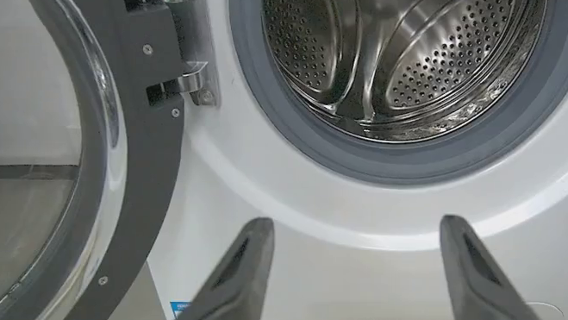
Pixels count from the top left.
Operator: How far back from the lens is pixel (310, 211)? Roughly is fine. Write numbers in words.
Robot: four hundred eighty-nine millimetres
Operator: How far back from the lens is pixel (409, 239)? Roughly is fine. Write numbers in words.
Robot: four hundred eighty millimetres
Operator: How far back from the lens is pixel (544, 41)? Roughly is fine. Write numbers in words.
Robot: three hundred ninety-four millimetres
